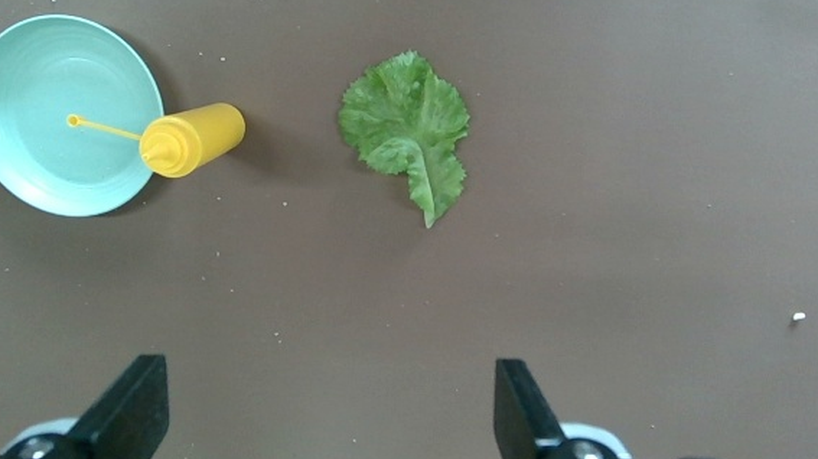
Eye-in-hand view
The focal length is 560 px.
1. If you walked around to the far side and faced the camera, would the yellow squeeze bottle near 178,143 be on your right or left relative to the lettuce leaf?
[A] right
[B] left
[A]
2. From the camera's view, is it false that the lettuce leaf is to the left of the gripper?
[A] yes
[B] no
[A]
